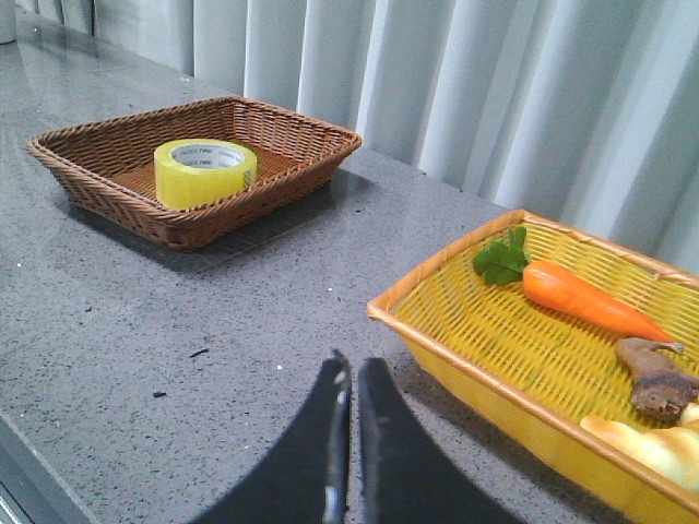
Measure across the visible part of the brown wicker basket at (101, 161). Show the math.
Real size: about 34.1 cm
Edge pixels: (70, 200), (360, 143)
Apparent size = sqrt((360 - 70)^2 + (200 - 143)^2) = 296 px
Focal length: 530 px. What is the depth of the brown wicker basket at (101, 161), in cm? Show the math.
Distance from the camera = focal length * real size / apparent size = 530 * 34.1 / 296 = 61.1 cm
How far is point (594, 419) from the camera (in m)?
0.374
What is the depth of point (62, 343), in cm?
41.0
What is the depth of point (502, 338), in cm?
47.6
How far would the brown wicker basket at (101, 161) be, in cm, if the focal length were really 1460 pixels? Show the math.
Distance from the camera = focal length * real size / apparent size = 1460 * 34.1 / 296 = 168.2 cm
